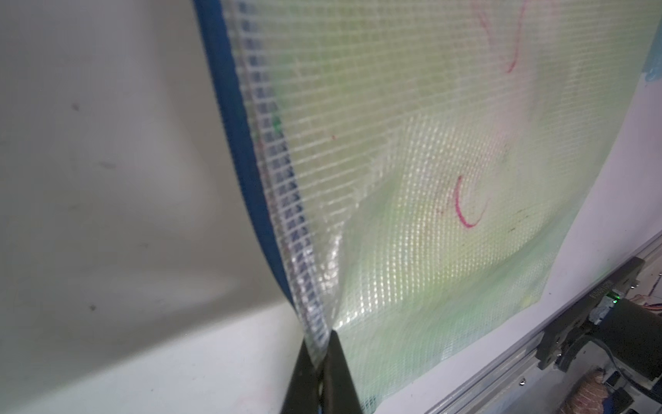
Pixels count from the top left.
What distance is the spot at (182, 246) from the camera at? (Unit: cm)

8.0 cm.

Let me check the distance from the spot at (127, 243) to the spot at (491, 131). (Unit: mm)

I get 135 mm.

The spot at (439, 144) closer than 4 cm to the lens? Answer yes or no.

No.

